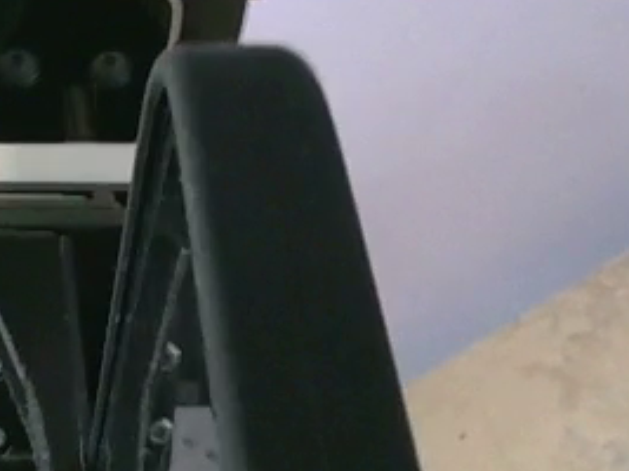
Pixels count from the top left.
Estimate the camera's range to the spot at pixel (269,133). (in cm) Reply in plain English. From the lens, the spot at pixel (269,133) is about 6.9 cm away.
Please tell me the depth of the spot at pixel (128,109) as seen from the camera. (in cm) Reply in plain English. Relative to the camera, the spot at pixel (128,109) sits at a depth of 19.2 cm.
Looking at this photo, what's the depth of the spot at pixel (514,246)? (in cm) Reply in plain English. In camera coordinates, the spot at pixel (514,246) has a depth of 81.9 cm.
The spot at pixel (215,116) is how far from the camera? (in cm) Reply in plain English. The camera sees the spot at pixel (215,116) at a depth of 7.0 cm.
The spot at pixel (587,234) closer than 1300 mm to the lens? Yes
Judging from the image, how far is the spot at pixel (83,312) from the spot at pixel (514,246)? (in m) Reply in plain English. The Euclidean distance from the spot at pixel (83,312) to the spot at pixel (514,246) measures 0.655 m.
